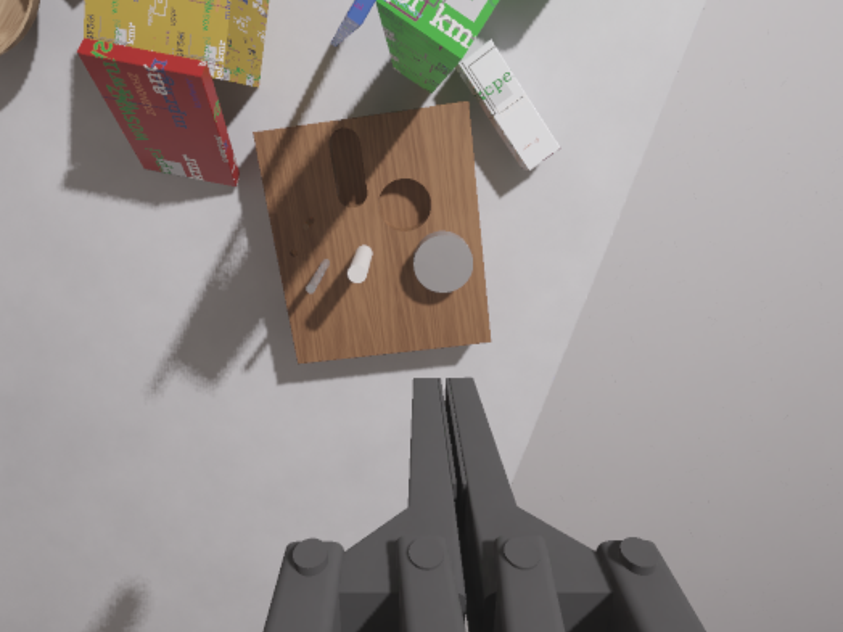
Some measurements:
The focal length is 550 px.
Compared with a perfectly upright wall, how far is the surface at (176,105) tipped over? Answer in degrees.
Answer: 39°
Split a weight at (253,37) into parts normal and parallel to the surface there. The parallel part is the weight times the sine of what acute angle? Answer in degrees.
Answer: 90°
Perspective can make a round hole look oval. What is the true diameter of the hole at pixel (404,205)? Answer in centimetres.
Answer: 3.7 cm
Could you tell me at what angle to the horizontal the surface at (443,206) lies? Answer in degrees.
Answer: 0°
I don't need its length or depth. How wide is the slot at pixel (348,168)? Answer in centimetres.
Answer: 2.1 cm
